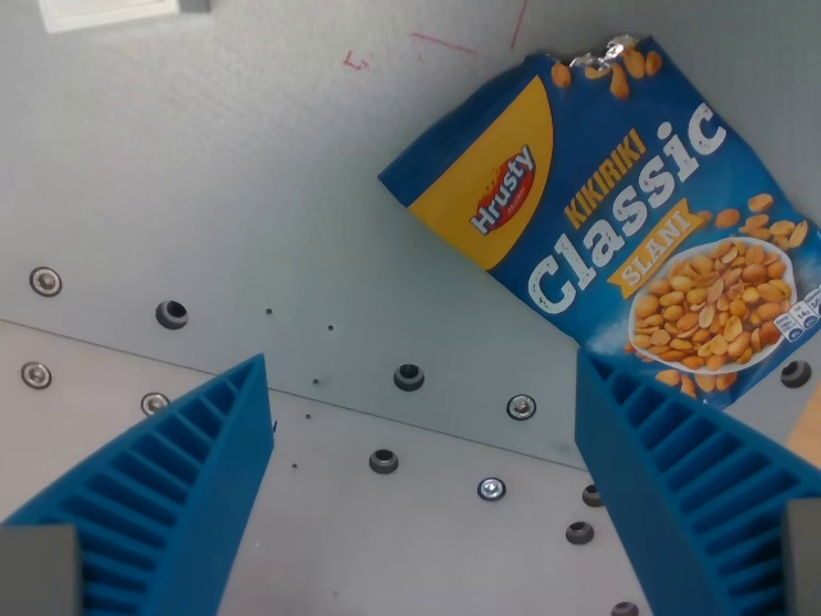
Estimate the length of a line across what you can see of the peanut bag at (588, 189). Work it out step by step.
True size ≈ 21.9 cm
Endpoints: (491, 82), (760, 377)
Apparent size = sqrt((760 - 491)^2 + (377 - 82)^2) = 399 px
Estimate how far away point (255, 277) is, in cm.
43.1
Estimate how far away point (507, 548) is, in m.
0.499
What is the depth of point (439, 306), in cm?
43.6
